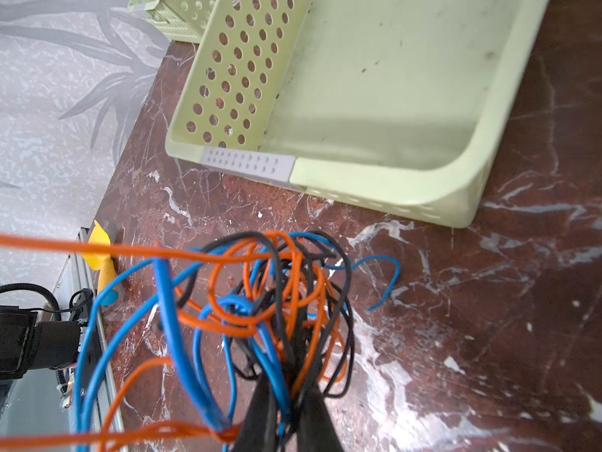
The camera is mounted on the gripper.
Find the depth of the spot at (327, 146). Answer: 20.7 cm
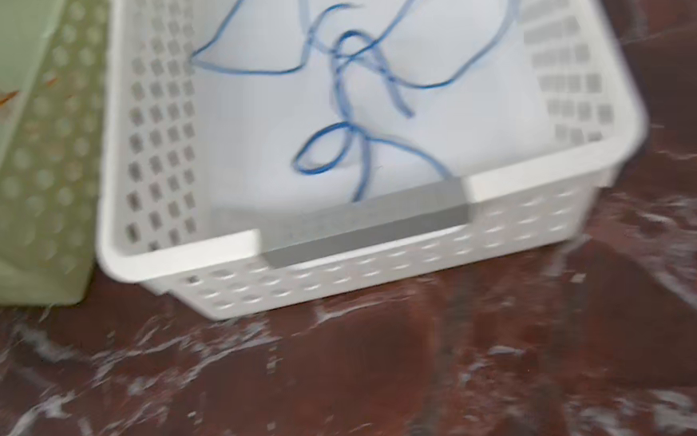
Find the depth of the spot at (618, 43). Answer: 31.2 cm
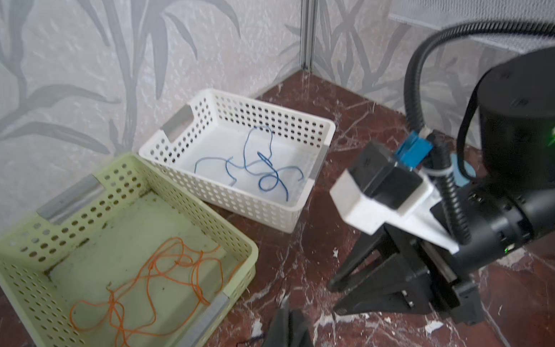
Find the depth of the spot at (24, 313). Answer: 27.2 cm
